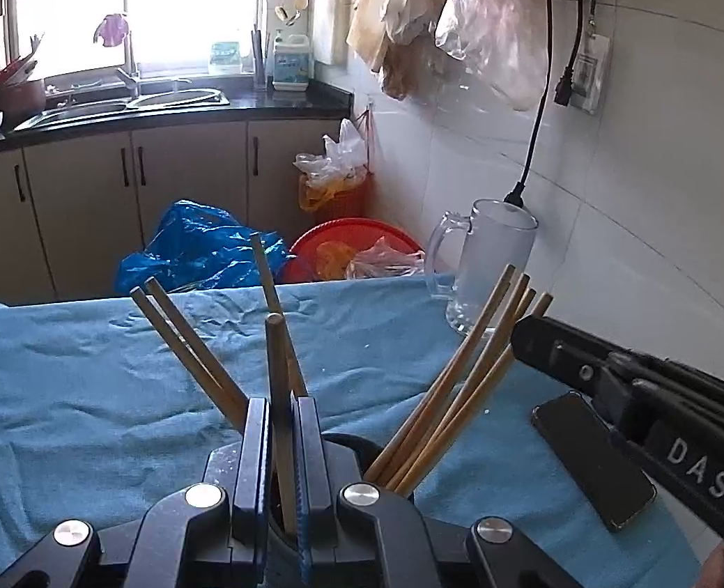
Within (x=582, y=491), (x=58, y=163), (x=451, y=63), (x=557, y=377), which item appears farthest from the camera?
(x=58, y=163)

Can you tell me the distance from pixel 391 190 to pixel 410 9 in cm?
50.8

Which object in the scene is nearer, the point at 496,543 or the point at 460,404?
the point at 496,543

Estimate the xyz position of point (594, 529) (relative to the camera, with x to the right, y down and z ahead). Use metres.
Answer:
(0.220, 0.204, 0.302)

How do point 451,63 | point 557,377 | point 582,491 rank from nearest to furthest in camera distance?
1. point 557,377
2. point 582,491
3. point 451,63

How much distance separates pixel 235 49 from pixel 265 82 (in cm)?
21.5

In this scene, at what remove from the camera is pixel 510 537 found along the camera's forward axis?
6.7 centimetres

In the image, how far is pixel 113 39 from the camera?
3.763ft

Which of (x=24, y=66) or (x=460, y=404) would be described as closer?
(x=460, y=404)

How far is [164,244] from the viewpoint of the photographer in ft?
2.70

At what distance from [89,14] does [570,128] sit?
1.84 metres

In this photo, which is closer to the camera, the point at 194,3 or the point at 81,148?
the point at 81,148

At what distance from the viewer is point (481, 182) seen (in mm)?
796

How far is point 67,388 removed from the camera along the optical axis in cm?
33.4

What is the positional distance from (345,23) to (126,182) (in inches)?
35.32

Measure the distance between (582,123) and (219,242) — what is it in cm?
66.9

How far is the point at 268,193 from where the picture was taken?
4.537 feet

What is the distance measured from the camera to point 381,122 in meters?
1.15

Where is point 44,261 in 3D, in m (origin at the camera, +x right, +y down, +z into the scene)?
(-1.078, -0.119, 1.177)

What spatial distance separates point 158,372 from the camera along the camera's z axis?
38.0cm

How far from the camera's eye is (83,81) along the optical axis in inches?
54.50

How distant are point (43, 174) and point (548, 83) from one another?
1363 millimetres

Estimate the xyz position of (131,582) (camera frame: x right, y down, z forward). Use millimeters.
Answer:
(-34, 46, 49)
